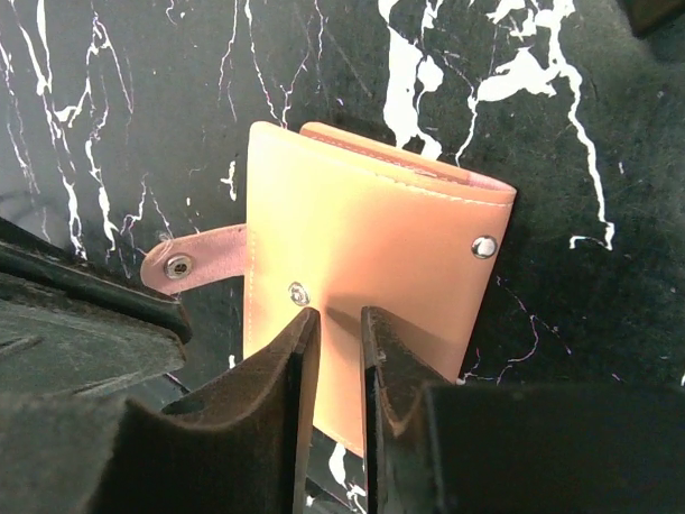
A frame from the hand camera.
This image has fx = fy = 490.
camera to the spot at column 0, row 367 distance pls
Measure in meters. Approx. 0.121 m.
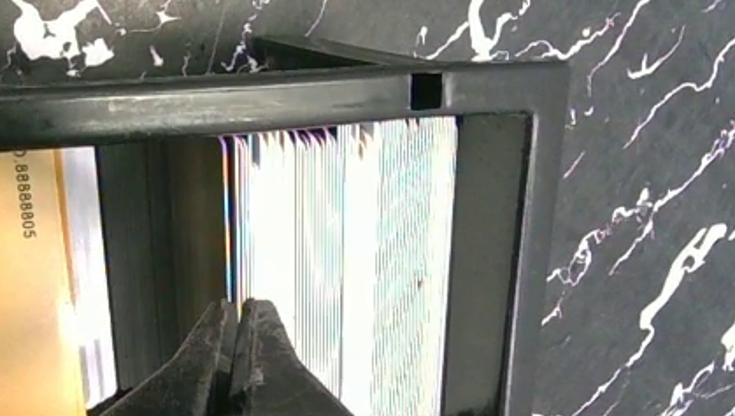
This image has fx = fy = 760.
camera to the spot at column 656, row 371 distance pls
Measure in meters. Approx. 0.327 m.
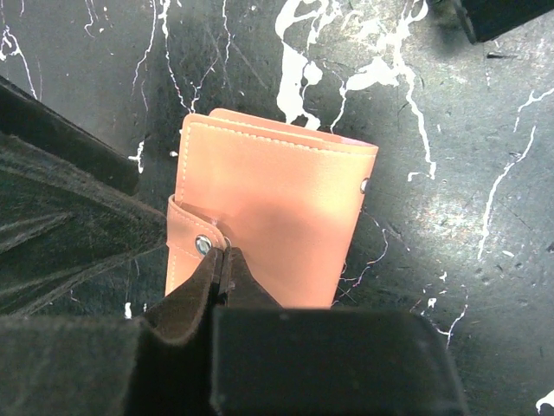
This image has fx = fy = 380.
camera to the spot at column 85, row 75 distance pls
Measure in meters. Approx. 0.176 m.
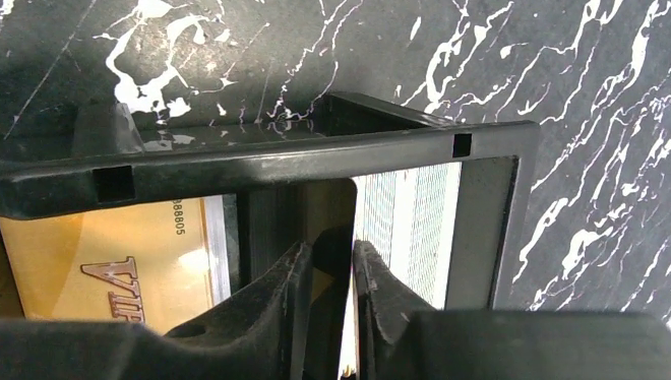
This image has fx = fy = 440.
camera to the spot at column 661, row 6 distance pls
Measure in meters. Approx. 0.274 m.
